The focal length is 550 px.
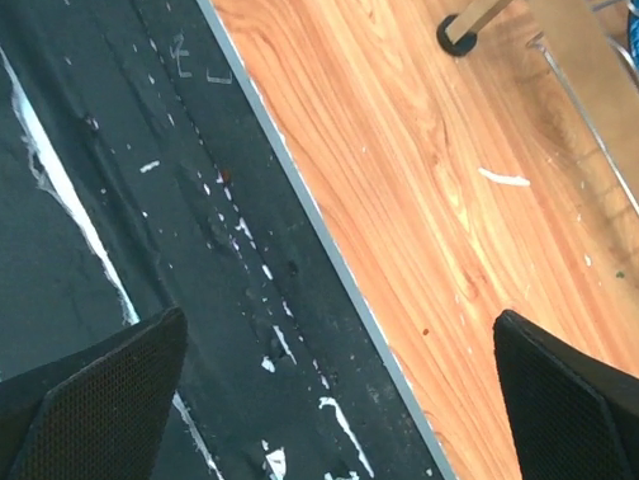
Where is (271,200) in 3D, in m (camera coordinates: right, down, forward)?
(-0.022, -0.019, 0.268)

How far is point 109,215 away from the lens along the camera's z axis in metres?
0.244

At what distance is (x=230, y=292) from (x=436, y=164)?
0.130 m

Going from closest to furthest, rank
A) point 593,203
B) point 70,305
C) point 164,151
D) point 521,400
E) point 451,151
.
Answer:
1. point 521,400
2. point 70,305
3. point 164,151
4. point 451,151
5. point 593,203

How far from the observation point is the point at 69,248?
0.773 feet

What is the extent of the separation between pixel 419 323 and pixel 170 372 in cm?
16.2

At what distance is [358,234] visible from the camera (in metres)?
0.275

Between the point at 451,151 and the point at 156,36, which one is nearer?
the point at 156,36

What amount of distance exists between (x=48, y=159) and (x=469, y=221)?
0.674ft

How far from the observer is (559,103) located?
1.071 feet

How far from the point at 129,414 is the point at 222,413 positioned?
0.433 feet

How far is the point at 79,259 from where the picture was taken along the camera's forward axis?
0.774 ft

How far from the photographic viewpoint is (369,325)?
0.884 feet

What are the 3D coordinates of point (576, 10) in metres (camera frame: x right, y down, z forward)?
(0.121, -0.108, 0.249)

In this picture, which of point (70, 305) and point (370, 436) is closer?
point (70, 305)

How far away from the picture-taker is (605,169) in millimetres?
327

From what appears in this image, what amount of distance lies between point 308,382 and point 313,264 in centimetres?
5.6

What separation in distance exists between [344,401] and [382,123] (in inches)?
5.67

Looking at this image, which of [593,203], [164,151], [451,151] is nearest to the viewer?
[164,151]

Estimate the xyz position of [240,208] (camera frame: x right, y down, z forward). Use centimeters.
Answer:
(-3.7, -1.5, 26.3)

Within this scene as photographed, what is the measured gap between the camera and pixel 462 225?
0.960 ft

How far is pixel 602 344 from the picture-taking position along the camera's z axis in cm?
30.4
